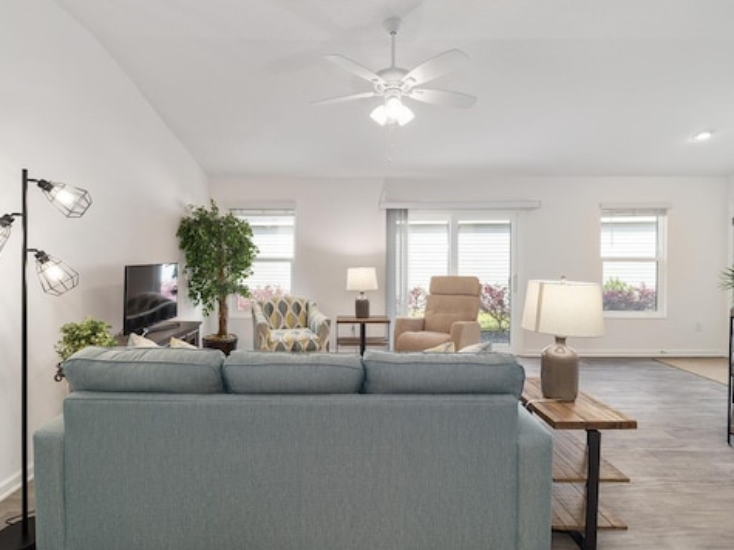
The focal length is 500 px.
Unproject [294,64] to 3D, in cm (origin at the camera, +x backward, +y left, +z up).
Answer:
(-399, 59, 170)

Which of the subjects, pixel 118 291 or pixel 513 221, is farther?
pixel 513 221

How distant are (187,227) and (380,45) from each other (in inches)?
117

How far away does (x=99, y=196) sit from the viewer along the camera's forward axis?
12.3 feet

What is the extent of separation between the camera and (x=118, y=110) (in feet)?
13.2

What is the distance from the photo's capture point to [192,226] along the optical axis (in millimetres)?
5476

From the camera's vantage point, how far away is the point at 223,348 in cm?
557

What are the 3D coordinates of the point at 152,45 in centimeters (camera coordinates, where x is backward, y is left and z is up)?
(-376, 164, 176)

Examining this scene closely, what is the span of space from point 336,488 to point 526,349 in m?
5.09

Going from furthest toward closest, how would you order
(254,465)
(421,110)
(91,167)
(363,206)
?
(363,206) > (421,110) > (91,167) > (254,465)

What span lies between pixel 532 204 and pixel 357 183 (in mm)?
2254

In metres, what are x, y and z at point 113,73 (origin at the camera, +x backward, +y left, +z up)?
(-3.94, 2.03, 1.62)

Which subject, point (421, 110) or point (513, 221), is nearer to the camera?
point (421, 110)

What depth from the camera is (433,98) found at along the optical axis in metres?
3.35

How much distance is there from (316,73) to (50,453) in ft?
11.0

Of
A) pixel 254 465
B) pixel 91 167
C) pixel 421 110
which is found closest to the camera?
pixel 254 465

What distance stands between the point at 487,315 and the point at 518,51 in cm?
367

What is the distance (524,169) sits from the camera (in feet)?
20.6

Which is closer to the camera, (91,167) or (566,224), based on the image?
(91,167)

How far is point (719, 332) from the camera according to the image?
257 inches

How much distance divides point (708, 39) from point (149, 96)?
4575mm

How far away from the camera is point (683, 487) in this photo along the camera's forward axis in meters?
2.87

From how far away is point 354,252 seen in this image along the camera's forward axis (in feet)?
21.5
